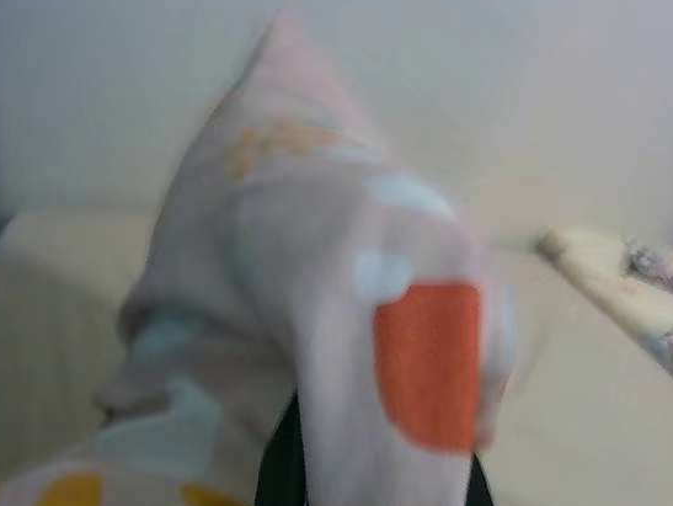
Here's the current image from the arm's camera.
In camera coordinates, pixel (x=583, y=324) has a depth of 93.7 centimetres.
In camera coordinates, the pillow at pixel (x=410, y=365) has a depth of 6.9 centimetres.
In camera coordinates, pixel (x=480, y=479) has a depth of 6.8 centimetres.
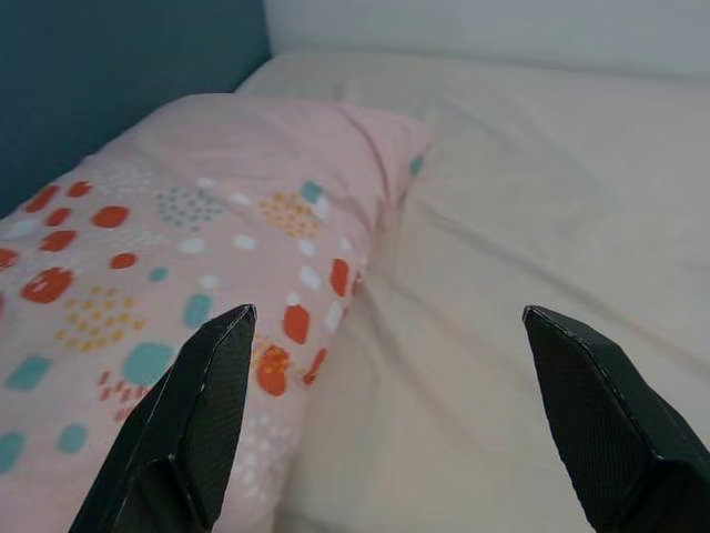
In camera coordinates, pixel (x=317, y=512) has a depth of 34.0 centimetres.
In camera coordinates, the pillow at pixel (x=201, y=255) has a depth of 35.9 centimetres.
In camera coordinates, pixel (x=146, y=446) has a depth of 6.7 centimetres.
